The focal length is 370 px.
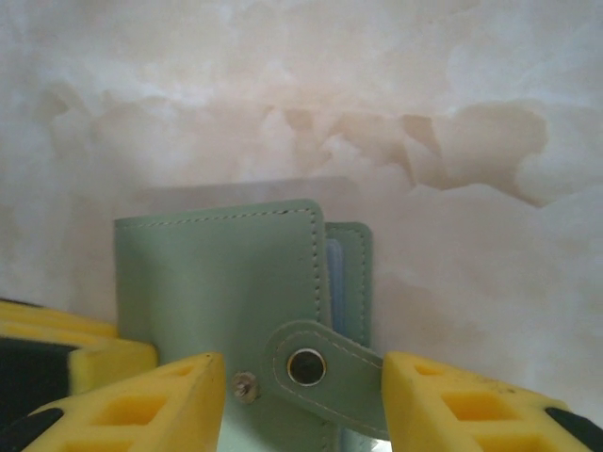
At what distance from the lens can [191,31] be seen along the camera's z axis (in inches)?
4.99

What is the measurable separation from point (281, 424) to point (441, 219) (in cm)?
7.4

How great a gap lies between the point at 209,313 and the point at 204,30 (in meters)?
0.094

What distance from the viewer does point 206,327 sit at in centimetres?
10.9

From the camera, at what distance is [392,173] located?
11.2 centimetres

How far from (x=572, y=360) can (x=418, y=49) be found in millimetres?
99

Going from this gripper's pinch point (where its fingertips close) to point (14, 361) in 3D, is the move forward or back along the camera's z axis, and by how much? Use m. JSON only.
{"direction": "back", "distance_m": 0.018}

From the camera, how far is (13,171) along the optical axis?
14.5 centimetres

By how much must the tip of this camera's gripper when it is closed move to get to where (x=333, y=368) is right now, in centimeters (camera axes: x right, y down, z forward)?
(0.8, 0.1, 0.4)

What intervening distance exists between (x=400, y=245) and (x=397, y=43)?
6.1 cm

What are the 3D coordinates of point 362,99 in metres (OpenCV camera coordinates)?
(0.019, -0.040, 0.114)

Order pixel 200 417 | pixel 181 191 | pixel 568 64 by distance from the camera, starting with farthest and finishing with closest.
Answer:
1. pixel 181 191
2. pixel 568 64
3. pixel 200 417

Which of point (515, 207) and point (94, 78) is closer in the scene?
point (515, 207)

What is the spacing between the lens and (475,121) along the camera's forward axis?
0.349 ft

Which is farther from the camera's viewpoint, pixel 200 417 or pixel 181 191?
pixel 181 191

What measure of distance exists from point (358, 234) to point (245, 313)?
0.130 ft

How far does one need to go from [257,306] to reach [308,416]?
0.033 metres

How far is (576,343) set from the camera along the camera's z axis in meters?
0.101

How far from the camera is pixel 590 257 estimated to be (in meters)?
0.100

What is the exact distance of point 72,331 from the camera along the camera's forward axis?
0.104 m

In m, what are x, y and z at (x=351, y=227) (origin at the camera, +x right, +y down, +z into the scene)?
(0.015, -0.001, 0.110)

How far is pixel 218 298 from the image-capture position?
10.8 centimetres

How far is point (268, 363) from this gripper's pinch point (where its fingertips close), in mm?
12

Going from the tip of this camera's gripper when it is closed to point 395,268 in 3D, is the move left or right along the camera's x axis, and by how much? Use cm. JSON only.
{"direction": "right", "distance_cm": 2.8}

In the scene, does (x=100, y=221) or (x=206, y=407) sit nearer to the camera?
(x=206, y=407)

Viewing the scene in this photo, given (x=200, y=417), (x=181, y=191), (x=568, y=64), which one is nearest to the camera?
(x=200, y=417)

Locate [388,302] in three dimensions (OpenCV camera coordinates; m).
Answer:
(0.026, 0.022, 0.113)
